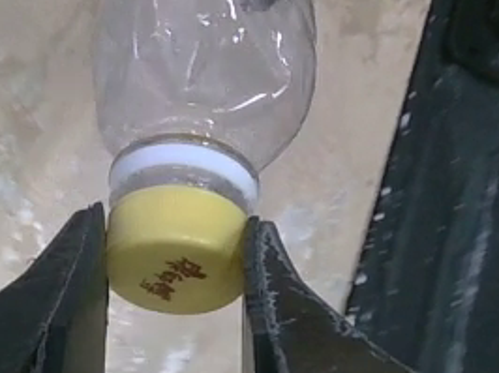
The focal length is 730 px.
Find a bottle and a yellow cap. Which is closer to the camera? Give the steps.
Bottle: at (205, 40), depth ≈ 16.1 cm
Yellow cap: at (175, 261), depth ≈ 13.5 cm
Compare the depths: 13.5 < 16.1
Closer to the camera: yellow cap
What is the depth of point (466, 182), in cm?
39.9
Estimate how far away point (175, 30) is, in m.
0.161
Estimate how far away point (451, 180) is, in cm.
39.6
